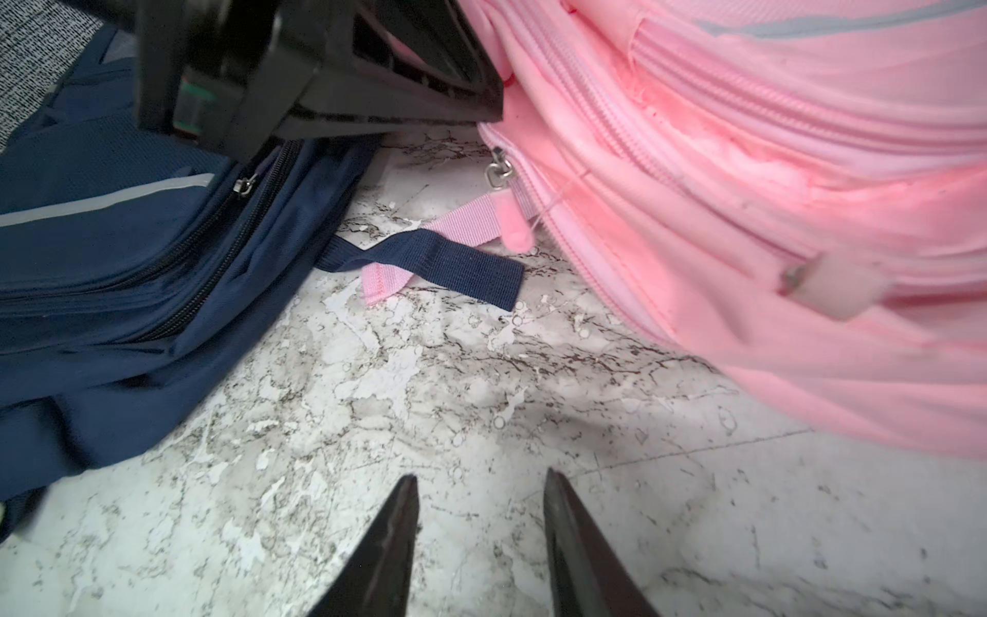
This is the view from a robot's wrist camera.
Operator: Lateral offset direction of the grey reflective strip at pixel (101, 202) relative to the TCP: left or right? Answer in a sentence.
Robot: I'm going with left.
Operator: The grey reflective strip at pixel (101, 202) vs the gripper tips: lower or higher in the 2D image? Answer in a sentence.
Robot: The grey reflective strip at pixel (101, 202) is higher in the 2D image.
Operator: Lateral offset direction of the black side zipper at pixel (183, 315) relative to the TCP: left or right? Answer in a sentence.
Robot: I'm going with left.
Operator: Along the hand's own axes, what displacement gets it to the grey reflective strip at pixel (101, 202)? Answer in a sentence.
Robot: In the end effector's own frame, reaching the grey reflective strip at pixel (101, 202) takes a move of 0.236 meters to the left, 0.045 meters up and 0.149 meters forward.
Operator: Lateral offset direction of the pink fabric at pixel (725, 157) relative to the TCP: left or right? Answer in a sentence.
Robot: I'm going with right.
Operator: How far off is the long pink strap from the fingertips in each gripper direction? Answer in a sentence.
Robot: The move is 0.008 meters to the left, 0.043 meters up and 0.109 meters forward.
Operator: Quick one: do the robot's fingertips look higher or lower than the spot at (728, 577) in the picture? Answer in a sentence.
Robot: The robot's fingertips are higher in the picture.
